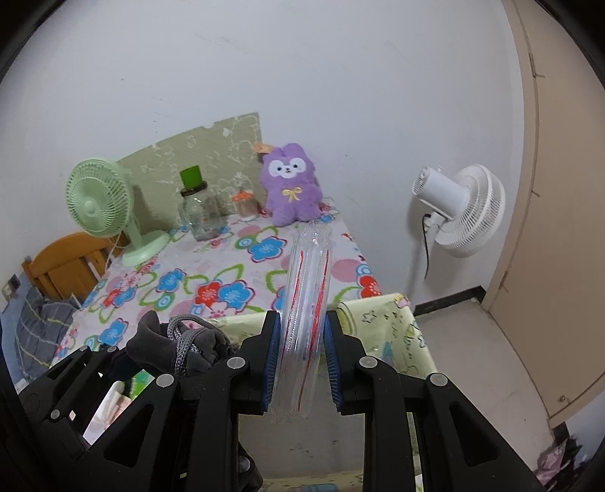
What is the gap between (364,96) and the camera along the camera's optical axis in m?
0.518

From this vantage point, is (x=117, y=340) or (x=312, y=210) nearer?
(x=117, y=340)

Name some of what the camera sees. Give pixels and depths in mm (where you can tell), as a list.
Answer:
- clear straw pack (306, 303)
- purple plush (291, 186): 529 mm

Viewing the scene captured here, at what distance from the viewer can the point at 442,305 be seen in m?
1.083

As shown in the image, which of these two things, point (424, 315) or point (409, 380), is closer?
point (409, 380)

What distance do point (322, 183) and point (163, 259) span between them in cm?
49.1

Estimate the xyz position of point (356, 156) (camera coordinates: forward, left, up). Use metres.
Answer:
(0.621, -0.164, 0.301)

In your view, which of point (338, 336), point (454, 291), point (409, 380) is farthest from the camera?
point (454, 291)

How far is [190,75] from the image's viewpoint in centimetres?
43.1

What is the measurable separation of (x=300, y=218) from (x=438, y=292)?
86.2 centimetres

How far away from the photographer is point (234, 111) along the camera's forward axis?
515 millimetres

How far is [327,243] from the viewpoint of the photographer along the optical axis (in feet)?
0.407

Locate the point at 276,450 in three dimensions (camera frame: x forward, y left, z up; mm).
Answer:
(170, 23, -186)

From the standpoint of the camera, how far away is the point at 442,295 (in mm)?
1023

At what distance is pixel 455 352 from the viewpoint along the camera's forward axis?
88.3 cm

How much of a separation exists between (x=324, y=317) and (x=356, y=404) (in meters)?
0.052

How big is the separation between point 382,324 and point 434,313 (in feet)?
3.666

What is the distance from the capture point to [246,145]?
576mm
